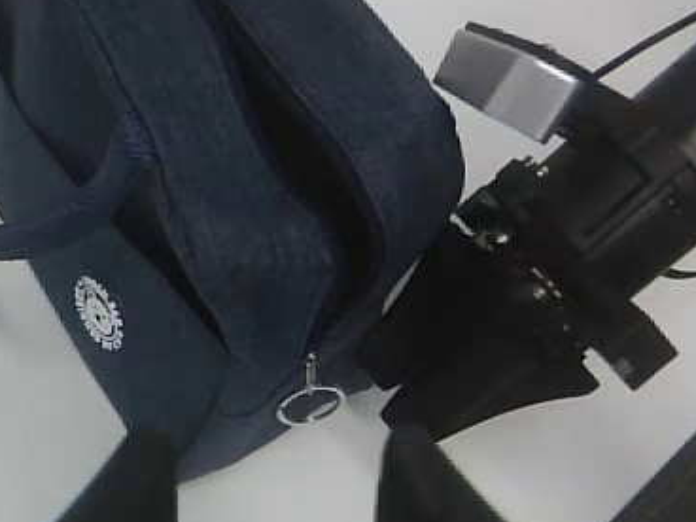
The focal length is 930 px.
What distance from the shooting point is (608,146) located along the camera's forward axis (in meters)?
0.330

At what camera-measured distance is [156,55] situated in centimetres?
27.0

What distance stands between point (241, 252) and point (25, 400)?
0.211 meters

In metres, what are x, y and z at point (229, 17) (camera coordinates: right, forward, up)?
(-0.037, 0.286, 0.075)

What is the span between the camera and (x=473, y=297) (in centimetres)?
34.1

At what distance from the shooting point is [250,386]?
309mm

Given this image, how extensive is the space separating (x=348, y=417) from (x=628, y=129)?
20.7 centimetres

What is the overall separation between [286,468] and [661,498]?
1.046 m

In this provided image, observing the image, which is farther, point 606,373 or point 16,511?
point 606,373

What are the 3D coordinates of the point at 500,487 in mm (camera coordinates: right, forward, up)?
(74, 469, -111)

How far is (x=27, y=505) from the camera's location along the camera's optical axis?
410 millimetres

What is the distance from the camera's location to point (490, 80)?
0.328 m

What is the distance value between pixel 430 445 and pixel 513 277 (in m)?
0.224

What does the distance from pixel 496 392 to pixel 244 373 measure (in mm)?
96

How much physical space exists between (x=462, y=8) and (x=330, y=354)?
14.03 inches

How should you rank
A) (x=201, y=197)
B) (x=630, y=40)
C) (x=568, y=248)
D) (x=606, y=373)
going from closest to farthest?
1. (x=201, y=197)
2. (x=568, y=248)
3. (x=606, y=373)
4. (x=630, y=40)

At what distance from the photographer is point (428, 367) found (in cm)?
36.2

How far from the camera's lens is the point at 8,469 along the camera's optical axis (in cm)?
41.5

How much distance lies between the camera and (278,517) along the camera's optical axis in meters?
0.435

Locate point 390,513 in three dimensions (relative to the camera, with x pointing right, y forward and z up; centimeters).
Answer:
(0.5, 10.8, -2.9)

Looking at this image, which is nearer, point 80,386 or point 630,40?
point 80,386

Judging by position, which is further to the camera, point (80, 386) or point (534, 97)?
point (80, 386)

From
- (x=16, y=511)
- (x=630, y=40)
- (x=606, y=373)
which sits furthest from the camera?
(x=630, y=40)
